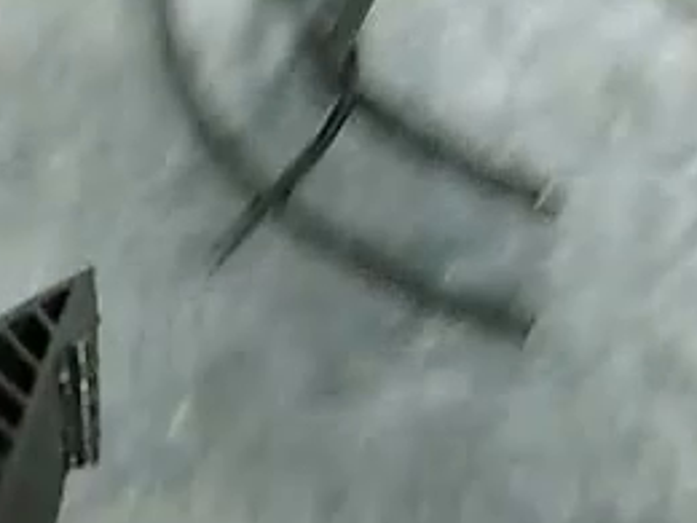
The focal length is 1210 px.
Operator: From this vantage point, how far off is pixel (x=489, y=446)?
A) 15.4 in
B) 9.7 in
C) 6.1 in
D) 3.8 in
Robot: B
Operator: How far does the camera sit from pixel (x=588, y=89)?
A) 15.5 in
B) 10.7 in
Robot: B
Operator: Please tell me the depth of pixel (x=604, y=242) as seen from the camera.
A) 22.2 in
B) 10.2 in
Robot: B
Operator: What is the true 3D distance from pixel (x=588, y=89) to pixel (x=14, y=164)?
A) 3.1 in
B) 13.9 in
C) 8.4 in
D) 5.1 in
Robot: D
